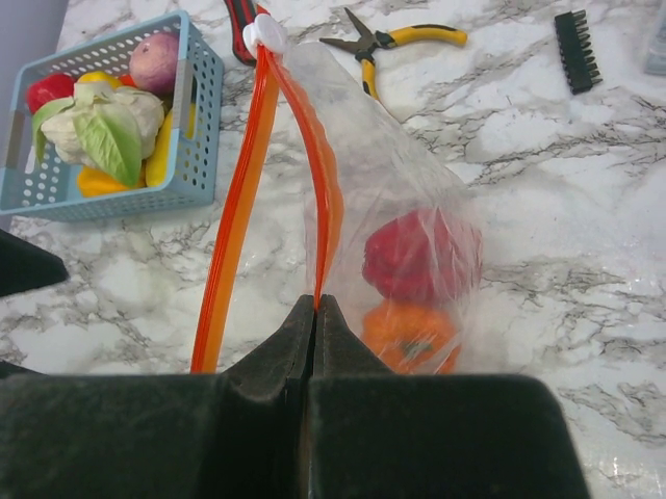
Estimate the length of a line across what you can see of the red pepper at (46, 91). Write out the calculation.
True span ≈ 6.7 cm
Endpoints: (27, 101), (73, 79)
Span in the image = √((73 - 27)² + (101 - 79)²) = 51 px
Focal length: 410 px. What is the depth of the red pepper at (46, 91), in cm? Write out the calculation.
Distance from the camera = focal length × true span / span in the image = 410 × 6.7 / 51 = 53.9 cm
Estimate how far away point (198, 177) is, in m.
0.45
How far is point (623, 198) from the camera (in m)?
0.33
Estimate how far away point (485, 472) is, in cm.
3.1
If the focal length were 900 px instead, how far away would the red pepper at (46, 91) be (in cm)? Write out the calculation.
Distance from the camera = focal length × true span / span in the image = 900 × 6.7 / 51 = 118.2 cm
